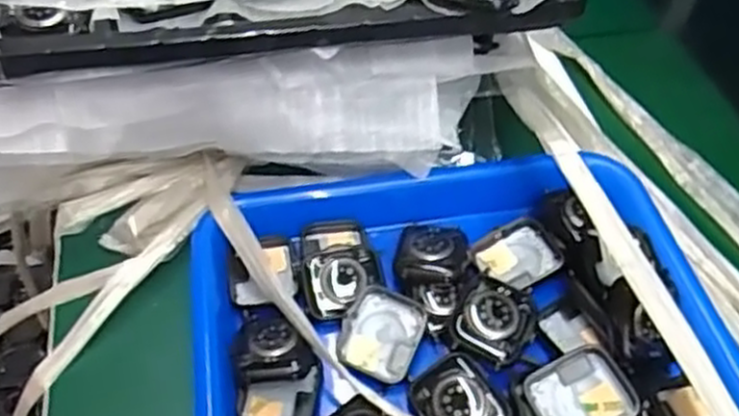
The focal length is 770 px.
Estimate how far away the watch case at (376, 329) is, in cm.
38.6
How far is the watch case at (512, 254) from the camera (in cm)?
41.5
